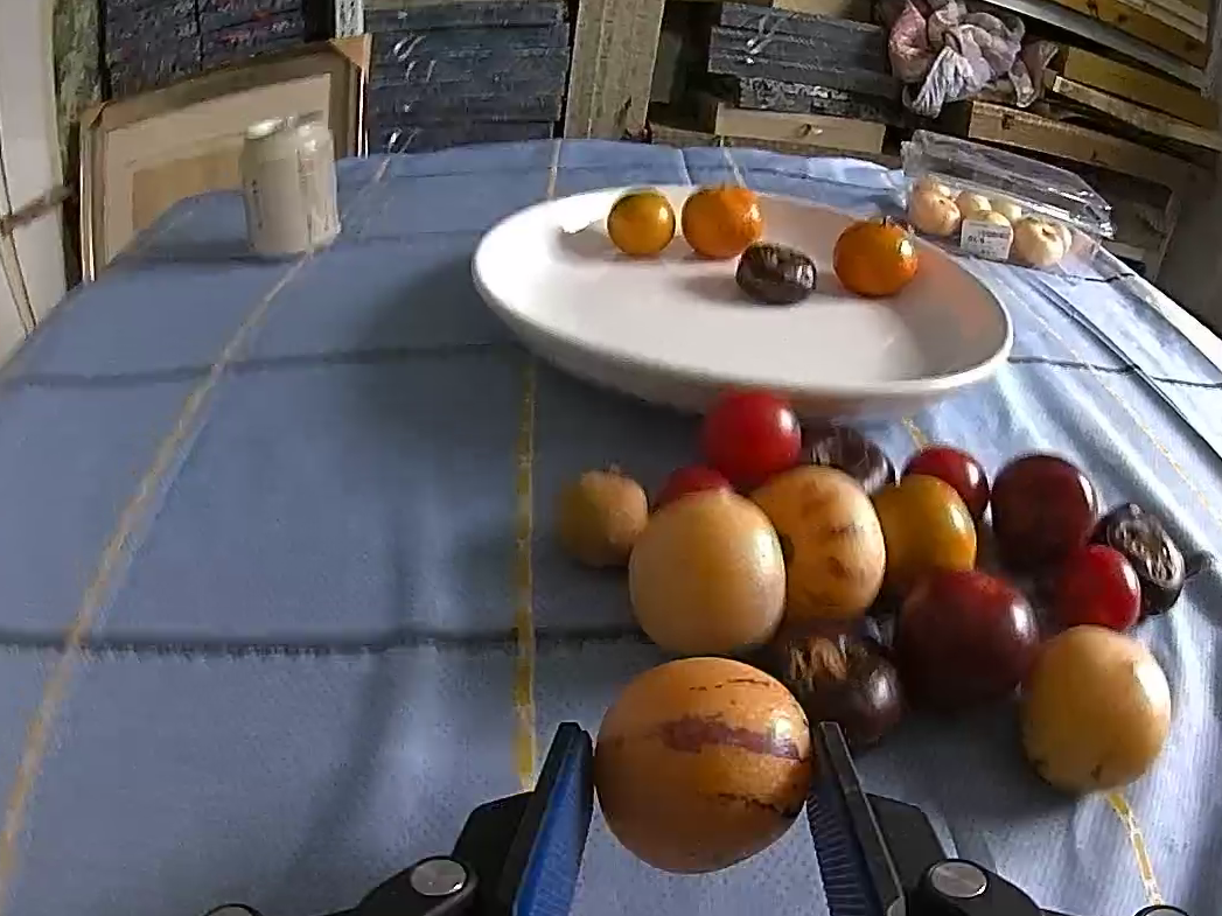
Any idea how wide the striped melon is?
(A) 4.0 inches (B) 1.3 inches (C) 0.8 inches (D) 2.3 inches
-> (B)
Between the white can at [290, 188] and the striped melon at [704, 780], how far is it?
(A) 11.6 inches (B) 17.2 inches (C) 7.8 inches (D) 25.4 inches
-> (B)
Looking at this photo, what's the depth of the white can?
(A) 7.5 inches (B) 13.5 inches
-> (B)
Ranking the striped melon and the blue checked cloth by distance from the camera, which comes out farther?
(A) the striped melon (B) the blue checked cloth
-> (B)
